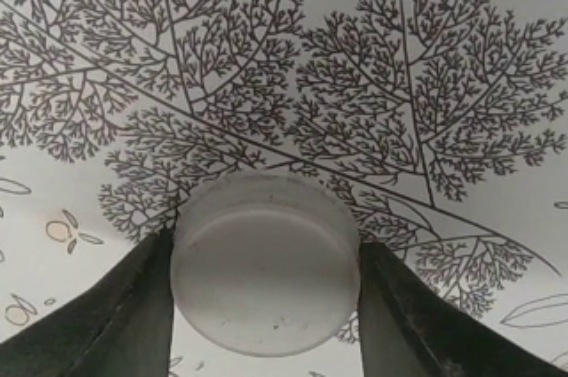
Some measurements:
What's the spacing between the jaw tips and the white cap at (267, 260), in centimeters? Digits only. 1.4
